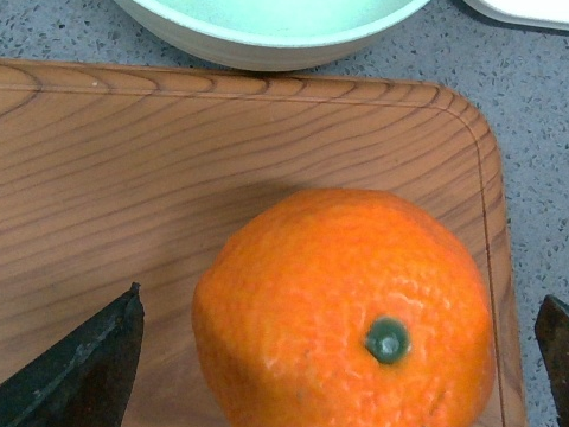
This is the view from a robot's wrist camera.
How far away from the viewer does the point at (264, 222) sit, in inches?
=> The point at (264, 222) sits 4.3 inches from the camera.
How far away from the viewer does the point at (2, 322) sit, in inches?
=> The point at (2, 322) sits 5.6 inches from the camera.
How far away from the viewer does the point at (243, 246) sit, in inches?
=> The point at (243, 246) sits 4.2 inches from the camera.
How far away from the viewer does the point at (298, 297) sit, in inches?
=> The point at (298, 297) sits 3.6 inches from the camera.
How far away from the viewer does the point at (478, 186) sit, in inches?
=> The point at (478, 186) sits 7.1 inches from the camera.
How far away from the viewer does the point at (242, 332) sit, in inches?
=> The point at (242, 332) sits 3.7 inches from the camera.
